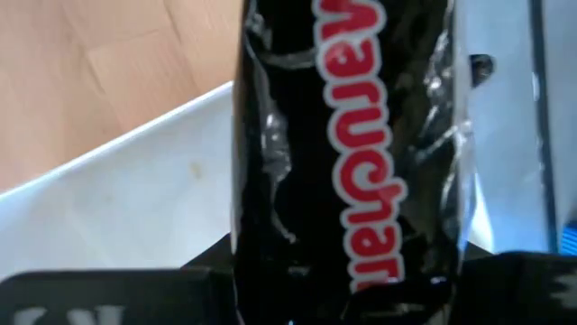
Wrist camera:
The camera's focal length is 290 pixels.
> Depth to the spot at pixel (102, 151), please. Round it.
around 16 cm
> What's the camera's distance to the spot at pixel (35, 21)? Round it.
around 14 cm
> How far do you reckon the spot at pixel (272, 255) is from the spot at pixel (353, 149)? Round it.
around 3 cm
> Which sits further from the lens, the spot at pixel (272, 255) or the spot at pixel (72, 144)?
the spot at pixel (72, 144)
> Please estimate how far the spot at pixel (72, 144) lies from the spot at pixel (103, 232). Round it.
around 5 cm
